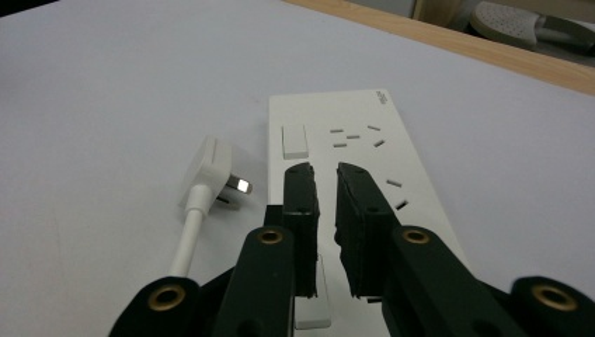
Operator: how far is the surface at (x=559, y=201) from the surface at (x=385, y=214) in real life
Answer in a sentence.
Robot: Measured in 3D, the distance from the surface at (x=385, y=214) to the surface at (x=559, y=201) is 17 cm.
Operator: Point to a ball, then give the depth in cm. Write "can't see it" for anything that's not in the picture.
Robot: can't see it
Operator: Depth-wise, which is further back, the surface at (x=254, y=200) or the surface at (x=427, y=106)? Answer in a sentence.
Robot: Given the surface at (x=254, y=200) and the surface at (x=427, y=106), the farther one from the lens is the surface at (x=427, y=106).
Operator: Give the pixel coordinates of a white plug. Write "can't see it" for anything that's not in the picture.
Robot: (x=214, y=169)
